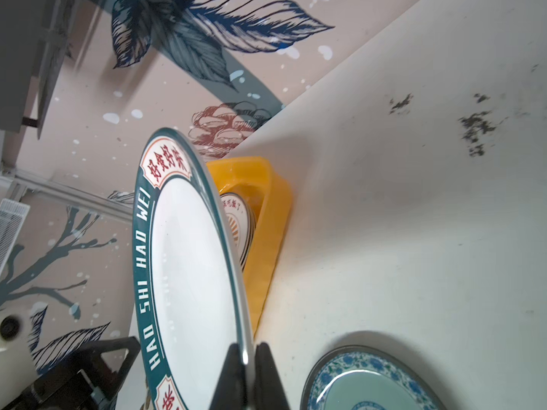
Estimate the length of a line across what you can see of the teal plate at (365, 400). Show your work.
Actual size ≈ 12.8 cm
Opposite edges: (303, 393), (432, 393)
Apparent size = 432 - 303 = 129 px
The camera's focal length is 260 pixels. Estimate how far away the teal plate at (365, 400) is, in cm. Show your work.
Distance = focal length * actual size / apparent size = 260 * 12.8 / 129 = 25.8 cm
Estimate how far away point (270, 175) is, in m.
0.357
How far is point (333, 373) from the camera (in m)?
0.280
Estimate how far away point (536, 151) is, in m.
0.220
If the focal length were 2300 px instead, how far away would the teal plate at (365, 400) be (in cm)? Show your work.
Distance = focal length * actual size / apparent size = 2300 * 12.8 / 129 = 228.2 cm
